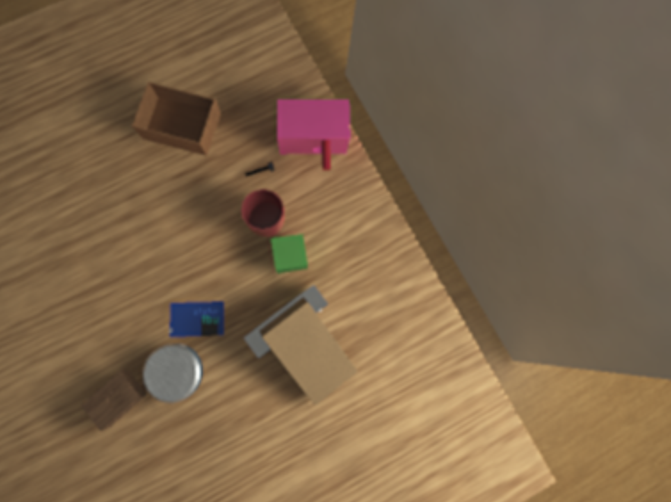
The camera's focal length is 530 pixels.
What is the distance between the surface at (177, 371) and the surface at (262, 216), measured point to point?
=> 27.3 centimetres.
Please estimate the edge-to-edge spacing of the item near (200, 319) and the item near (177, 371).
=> 1.1 centimetres.
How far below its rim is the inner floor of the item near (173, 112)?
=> 5.7 centimetres.
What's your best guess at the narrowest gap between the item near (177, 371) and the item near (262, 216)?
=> 20.3 centimetres.
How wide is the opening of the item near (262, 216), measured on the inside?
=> 6.2 centimetres.
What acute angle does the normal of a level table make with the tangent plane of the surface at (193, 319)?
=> 90 deg.
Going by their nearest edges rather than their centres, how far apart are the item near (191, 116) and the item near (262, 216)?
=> 11.7 centimetres.
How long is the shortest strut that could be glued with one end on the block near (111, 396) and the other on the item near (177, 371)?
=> 1.0 centimetres.
